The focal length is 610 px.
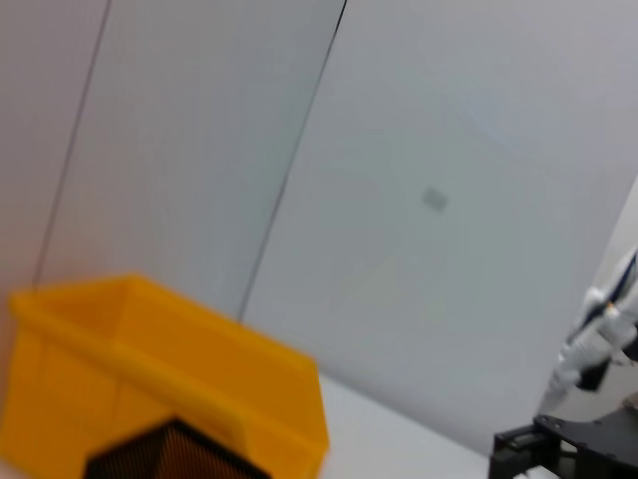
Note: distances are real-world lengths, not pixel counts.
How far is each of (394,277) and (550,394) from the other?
1.277 m

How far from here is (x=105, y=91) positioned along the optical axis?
461mm

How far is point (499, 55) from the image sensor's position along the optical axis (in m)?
0.738

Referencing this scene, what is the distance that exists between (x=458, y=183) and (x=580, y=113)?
0.519ft

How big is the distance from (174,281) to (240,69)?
23.8 centimetres

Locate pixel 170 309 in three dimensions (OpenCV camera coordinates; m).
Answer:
(-0.123, 0.059, 0.529)

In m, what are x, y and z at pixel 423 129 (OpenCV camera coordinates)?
(0.141, -0.144, 0.774)

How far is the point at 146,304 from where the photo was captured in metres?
0.536

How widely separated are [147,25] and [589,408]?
8.247 feet

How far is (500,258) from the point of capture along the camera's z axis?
75.2cm

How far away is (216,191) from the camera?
2.220 feet

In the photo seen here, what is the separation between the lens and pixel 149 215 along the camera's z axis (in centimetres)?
57.4

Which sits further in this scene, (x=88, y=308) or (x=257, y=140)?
(x=257, y=140)

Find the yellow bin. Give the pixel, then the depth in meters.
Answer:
(150,369), 0.387 meters

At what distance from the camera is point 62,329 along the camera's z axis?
1.320 feet

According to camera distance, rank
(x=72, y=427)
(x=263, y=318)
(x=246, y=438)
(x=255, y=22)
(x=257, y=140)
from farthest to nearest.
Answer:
(x=263, y=318), (x=257, y=140), (x=255, y=22), (x=72, y=427), (x=246, y=438)

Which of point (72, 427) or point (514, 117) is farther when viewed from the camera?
point (514, 117)

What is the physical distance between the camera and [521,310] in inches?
29.45
